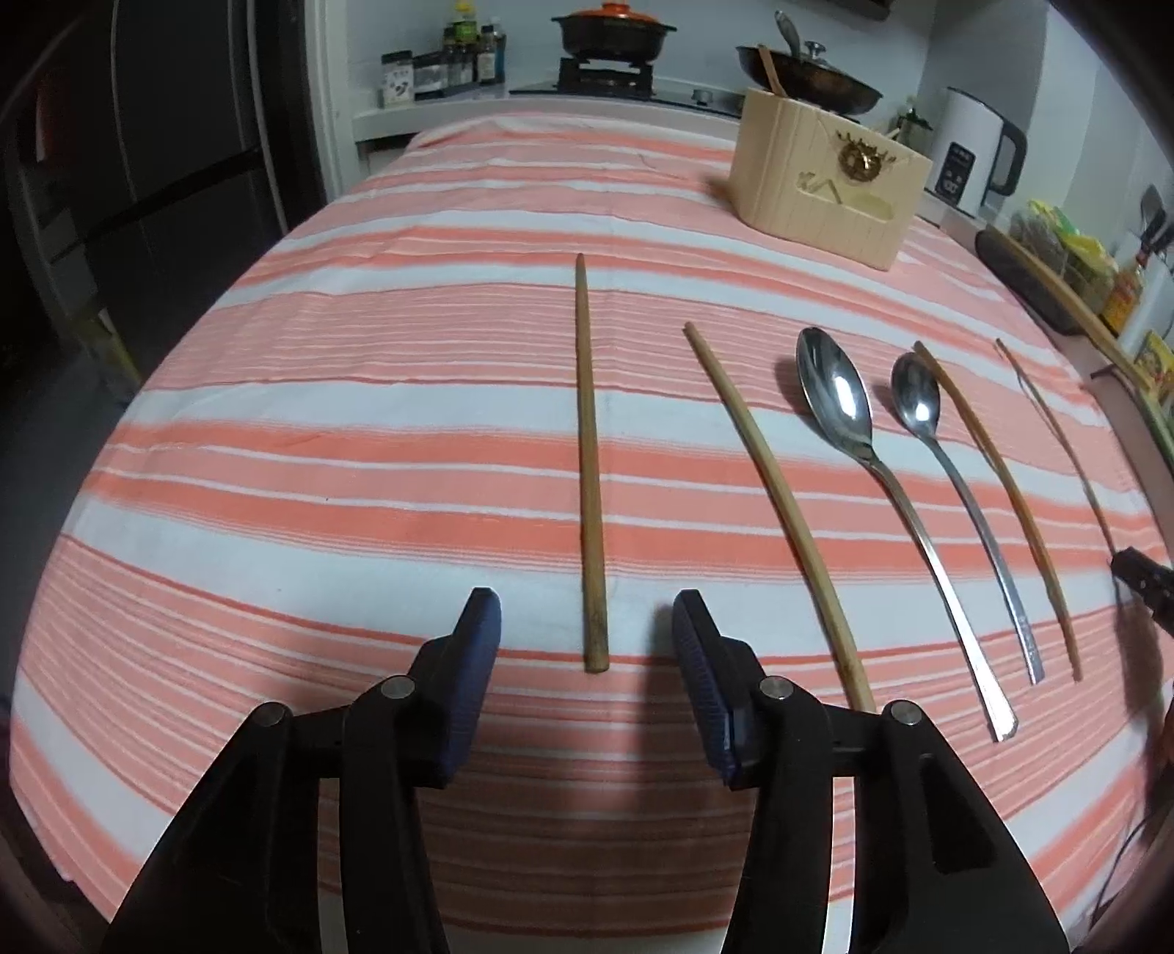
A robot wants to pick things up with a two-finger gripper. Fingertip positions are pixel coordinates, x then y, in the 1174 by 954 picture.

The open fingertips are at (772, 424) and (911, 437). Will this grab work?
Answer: No

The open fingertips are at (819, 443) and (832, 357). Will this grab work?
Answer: No

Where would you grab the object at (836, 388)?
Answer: [[759, 380], [885, 407]]

